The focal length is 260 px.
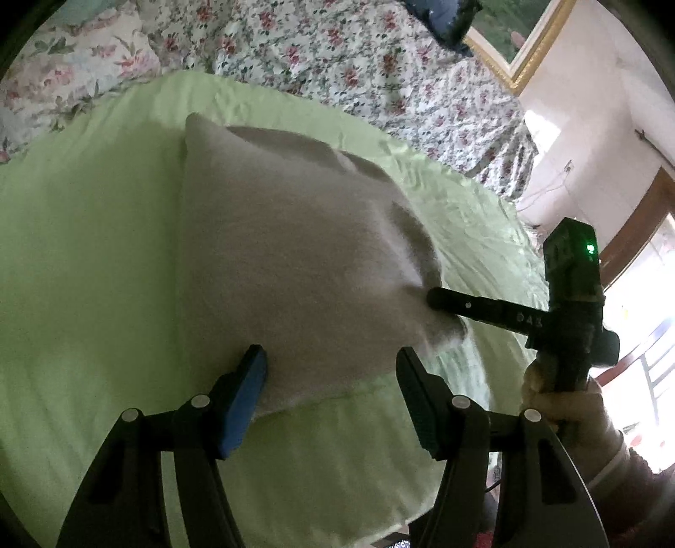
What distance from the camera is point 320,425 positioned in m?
0.14

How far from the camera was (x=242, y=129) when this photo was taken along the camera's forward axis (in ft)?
0.88

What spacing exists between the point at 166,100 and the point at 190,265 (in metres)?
0.37

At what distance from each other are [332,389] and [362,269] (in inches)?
3.21

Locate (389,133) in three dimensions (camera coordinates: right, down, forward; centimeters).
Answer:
(15.3, -39.9, 60.4)

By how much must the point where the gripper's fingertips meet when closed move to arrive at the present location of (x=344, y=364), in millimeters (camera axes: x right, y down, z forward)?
(7, 11, 12)

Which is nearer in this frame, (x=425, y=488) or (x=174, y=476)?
(x=174, y=476)

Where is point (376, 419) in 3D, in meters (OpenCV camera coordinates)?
(0.031, 0.096, 0.164)

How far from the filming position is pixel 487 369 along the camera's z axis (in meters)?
0.26

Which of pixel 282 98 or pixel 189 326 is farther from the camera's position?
pixel 282 98

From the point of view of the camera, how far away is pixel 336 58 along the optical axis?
0.42 meters

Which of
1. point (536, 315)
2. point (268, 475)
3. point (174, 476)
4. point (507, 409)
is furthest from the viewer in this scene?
point (507, 409)

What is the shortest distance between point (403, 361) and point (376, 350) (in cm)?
5.2

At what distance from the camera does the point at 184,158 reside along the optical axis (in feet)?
0.78

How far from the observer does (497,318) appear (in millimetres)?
160

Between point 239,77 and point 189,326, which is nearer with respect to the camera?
point 189,326

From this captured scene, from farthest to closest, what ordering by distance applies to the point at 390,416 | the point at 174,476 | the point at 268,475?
the point at 390,416 → the point at 268,475 → the point at 174,476

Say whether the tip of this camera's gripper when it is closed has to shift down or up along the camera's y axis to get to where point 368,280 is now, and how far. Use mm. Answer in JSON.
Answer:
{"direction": "up", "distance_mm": 36}

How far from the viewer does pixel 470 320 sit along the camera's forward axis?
30.5 cm

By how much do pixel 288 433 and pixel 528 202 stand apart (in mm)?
1696

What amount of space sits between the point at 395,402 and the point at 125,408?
182mm

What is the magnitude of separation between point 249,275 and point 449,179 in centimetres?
66.7

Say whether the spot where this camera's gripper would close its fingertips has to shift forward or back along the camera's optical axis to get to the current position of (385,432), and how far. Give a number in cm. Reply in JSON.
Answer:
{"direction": "forward", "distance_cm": 3.0}

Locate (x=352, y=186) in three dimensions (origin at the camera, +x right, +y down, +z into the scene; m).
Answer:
(0.019, -0.090, 0.233)

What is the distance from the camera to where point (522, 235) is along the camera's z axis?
0.72 metres

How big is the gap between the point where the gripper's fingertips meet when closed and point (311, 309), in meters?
0.03

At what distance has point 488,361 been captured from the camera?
10.45 inches
